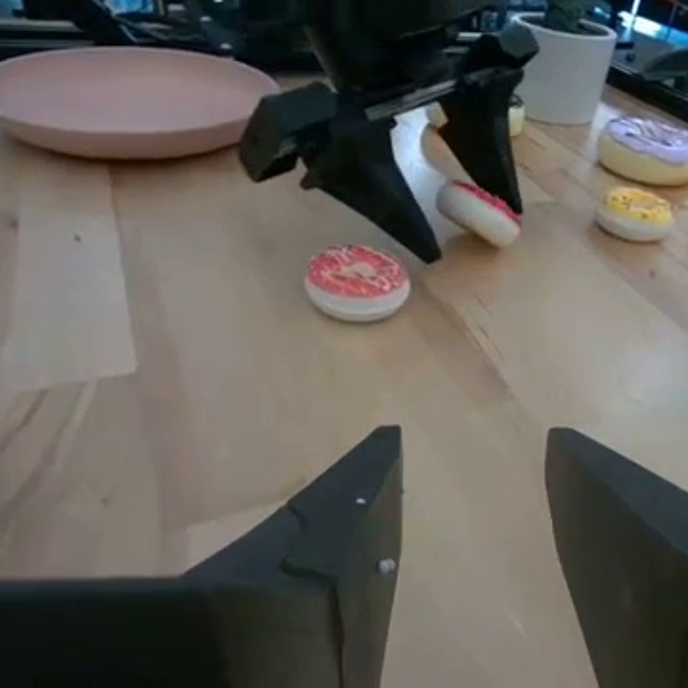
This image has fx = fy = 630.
I want to know the distance between the gripper fingertips and the white-iced donut at (474, 209).
[1] 0.234 metres
[2] 0.423 metres
Answer: [1] 0.234 metres
